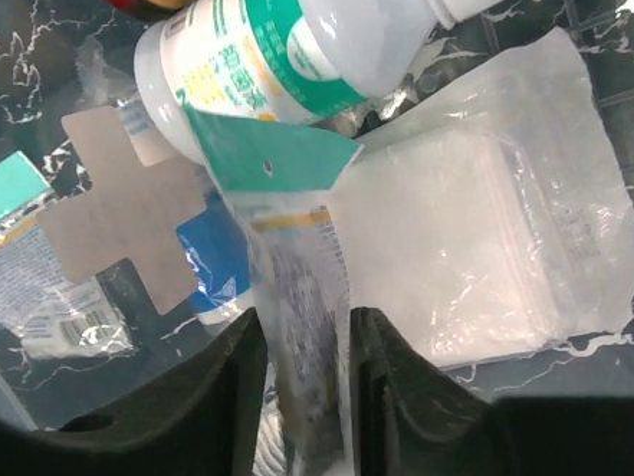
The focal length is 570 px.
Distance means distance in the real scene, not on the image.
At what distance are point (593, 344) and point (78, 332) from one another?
219 mm

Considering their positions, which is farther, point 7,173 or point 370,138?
point 7,173

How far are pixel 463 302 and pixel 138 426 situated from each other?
116 millimetres

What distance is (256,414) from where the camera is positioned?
0.12 metres

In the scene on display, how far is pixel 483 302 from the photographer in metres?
0.17

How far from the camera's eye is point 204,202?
20.3 centimetres

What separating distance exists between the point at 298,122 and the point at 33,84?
139 millimetres

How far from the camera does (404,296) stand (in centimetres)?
17.0

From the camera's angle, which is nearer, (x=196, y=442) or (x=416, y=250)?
(x=196, y=442)

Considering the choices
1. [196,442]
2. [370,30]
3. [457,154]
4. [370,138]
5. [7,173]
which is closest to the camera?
[196,442]

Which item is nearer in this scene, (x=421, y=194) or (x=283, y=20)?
(x=283, y=20)

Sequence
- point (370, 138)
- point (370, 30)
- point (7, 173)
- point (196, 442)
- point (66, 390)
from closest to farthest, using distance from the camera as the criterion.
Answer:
point (196, 442) < point (370, 30) < point (370, 138) < point (7, 173) < point (66, 390)

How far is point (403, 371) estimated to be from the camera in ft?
0.31

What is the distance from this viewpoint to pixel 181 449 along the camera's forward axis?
0.203 feet

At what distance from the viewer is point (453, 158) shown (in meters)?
0.16

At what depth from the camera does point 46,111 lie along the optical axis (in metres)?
0.23

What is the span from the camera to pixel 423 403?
8.0 centimetres

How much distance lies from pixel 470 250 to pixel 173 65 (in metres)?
0.10

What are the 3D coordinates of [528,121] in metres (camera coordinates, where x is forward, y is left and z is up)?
(0.166, -0.063, 0.035)

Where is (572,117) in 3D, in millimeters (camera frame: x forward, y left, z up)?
(161, -74, 35)

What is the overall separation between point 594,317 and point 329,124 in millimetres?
109

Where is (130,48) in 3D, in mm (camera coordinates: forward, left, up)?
(208, 67, 69)

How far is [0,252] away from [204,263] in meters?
0.12
